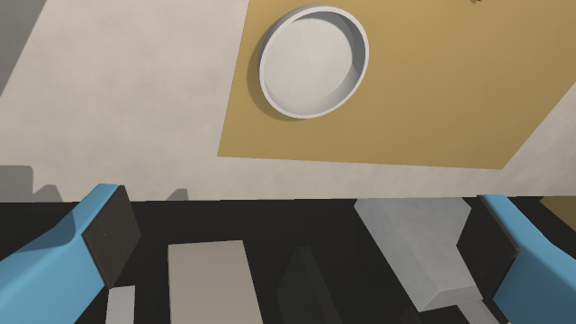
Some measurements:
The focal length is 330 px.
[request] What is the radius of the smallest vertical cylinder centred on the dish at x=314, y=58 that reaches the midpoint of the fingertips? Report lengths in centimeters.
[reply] 11
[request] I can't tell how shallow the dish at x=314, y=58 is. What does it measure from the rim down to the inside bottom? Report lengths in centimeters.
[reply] 2
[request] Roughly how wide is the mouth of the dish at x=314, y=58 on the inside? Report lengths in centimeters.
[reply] 10
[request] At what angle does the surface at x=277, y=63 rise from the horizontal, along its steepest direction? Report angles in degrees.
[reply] 0
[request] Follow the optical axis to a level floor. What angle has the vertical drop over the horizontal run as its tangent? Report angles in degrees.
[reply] 46
